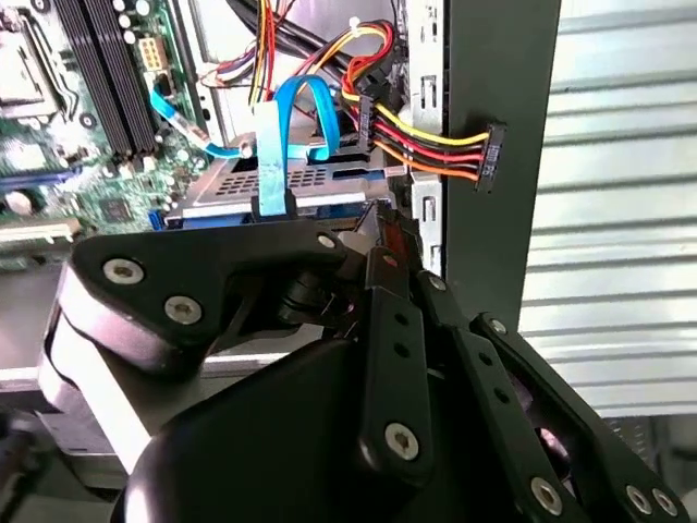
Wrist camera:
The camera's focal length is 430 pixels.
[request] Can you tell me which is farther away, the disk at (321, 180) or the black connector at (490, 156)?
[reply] The disk.
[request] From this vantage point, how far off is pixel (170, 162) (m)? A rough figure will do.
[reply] The camera is 0.33 meters from pixel (170, 162).
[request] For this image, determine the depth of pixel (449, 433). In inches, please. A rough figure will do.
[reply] Pixel (449, 433) sits about 3 inches away.
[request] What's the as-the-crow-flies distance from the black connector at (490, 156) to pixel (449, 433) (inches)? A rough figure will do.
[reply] It's about 4 inches.
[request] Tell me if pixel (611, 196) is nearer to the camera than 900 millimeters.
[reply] Yep
